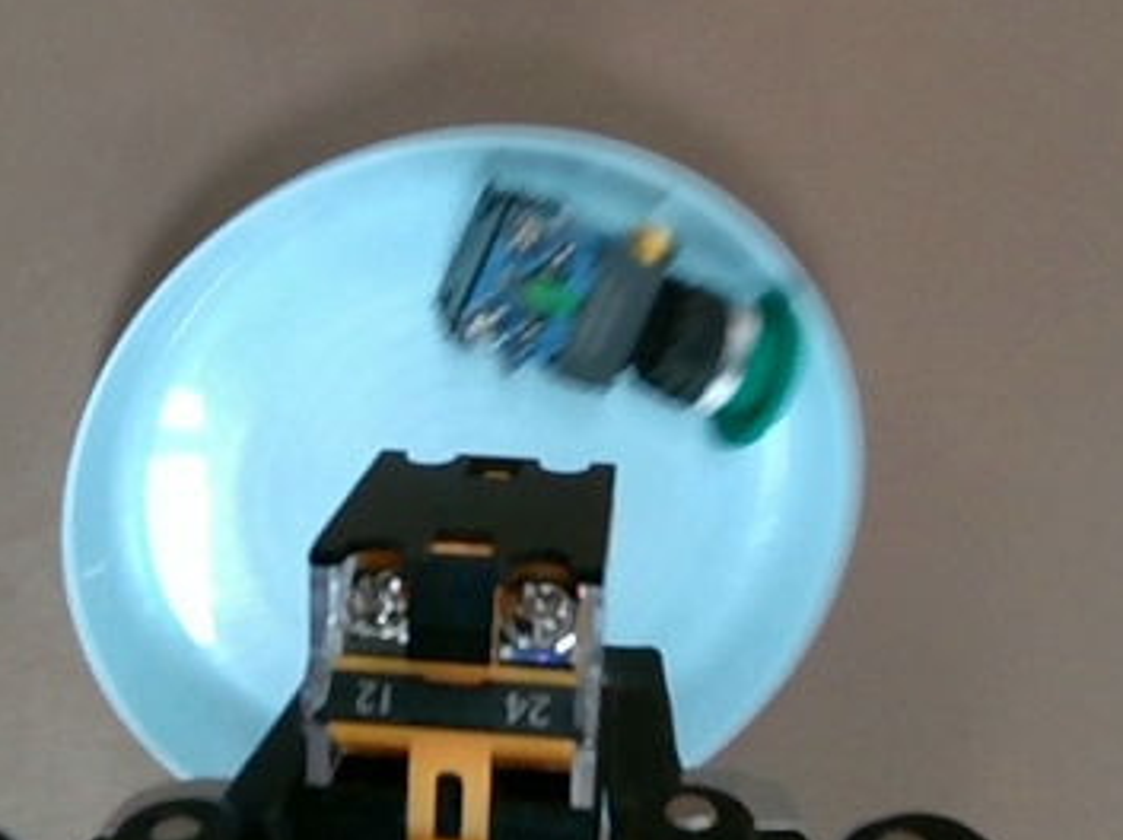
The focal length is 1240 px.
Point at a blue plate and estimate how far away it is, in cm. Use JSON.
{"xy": [291, 354], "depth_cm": 28.1}
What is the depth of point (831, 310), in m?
0.311
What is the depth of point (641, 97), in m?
0.286
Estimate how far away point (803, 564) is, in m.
0.315
